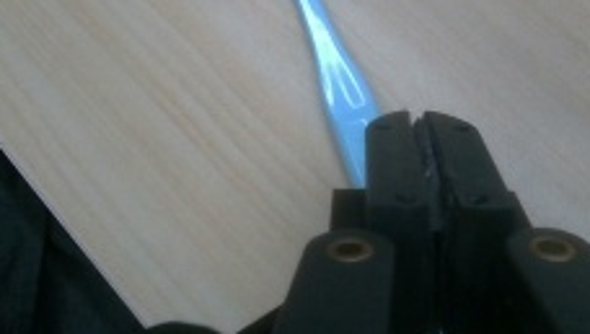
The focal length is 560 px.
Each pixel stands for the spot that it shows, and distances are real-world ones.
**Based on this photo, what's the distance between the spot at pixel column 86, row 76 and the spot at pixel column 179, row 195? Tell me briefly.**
Straight line: 4.2 centimeters.

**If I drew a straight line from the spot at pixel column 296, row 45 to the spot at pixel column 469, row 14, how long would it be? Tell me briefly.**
Around 4.8 centimeters, point to point.

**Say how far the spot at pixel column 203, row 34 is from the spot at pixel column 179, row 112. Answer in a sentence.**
That's roughly 2.3 centimeters.

